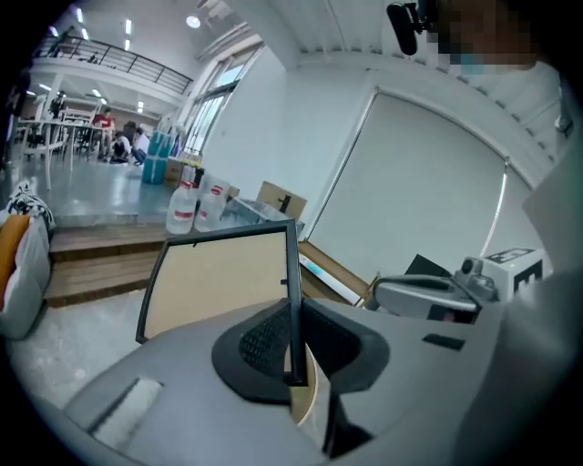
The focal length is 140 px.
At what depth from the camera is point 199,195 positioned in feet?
5.18

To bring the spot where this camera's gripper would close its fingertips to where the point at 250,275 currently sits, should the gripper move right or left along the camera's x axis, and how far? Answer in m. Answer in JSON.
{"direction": "left", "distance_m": 0.048}

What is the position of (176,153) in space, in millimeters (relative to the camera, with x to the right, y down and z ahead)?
(-3410, -2293, 2951)

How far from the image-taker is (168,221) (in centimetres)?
109.2

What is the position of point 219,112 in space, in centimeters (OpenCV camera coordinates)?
(-162.0, -264.2, 224.2)

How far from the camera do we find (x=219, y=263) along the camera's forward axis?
0.13 metres

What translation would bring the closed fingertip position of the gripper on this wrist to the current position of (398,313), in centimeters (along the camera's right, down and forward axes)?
(10.3, 3.3, 0.2)

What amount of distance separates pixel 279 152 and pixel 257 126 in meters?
0.62

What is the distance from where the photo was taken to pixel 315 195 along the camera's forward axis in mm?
1257

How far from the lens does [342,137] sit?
110.2cm

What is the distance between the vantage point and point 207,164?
6.712 feet

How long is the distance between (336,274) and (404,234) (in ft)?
2.69

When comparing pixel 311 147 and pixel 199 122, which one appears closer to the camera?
pixel 311 147

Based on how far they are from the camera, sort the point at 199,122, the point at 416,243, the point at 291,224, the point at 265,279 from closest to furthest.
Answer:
the point at 265,279 → the point at 291,224 → the point at 416,243 → the point at 199,122

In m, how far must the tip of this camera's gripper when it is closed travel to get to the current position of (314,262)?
0.83

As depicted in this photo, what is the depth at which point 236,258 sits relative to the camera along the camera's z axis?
0.13 metres

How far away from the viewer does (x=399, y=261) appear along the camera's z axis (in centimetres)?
111.2

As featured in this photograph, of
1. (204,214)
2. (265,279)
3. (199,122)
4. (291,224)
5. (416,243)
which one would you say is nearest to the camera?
(265,279)

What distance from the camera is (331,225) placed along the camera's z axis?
4.575 ft

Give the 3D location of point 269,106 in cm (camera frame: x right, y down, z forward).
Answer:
(-32.2, -165.9, 143.4)

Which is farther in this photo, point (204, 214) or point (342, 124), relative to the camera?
point (204, 214)

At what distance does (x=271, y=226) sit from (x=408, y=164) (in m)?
1.56

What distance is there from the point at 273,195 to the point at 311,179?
0.43 metres

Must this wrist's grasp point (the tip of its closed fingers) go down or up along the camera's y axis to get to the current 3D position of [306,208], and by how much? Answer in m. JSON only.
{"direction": "up", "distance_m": 0.275}

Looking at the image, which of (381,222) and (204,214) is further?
(204,214)

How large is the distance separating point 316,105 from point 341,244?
5.054ft

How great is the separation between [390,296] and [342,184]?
137.7cm
